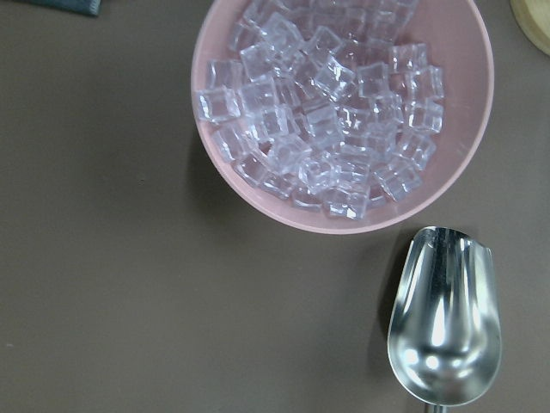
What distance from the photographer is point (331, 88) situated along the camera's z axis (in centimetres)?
30.6

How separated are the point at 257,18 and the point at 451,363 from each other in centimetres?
32.9

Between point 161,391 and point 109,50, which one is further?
point 161,391

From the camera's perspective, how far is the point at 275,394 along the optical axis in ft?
1.251

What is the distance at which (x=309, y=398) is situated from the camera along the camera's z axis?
381 mm

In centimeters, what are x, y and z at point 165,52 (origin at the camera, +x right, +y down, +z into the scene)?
(-9.9, -13.6, 35.4)

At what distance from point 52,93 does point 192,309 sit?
0.767ft

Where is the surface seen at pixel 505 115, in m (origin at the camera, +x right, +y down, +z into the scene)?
(0.208, -0.081, 0.359)

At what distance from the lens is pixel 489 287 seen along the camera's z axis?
351 mm

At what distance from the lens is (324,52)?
12.13 inches

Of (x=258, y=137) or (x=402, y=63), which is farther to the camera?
(x=402, y=63)

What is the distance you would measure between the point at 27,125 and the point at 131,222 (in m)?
0.127

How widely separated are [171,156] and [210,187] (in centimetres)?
4.5

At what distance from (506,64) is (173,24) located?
30.0 centimetres

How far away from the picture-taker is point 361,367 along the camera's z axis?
0.379 metres

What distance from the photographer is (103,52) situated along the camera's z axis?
1.162 ft

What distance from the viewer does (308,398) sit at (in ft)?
1.251

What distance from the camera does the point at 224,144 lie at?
0.276 m

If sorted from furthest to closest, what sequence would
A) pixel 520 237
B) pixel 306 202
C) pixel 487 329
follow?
pixel 520 237
pixel 487 329
pixel 306 202

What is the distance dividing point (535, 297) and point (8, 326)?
1.639 feet

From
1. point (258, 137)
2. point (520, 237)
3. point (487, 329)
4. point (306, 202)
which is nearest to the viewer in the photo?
point (258, 137)

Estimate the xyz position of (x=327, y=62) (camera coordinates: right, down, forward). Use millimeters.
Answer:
(39, -108, 301)

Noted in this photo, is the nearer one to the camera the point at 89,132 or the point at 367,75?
the point at 367,75
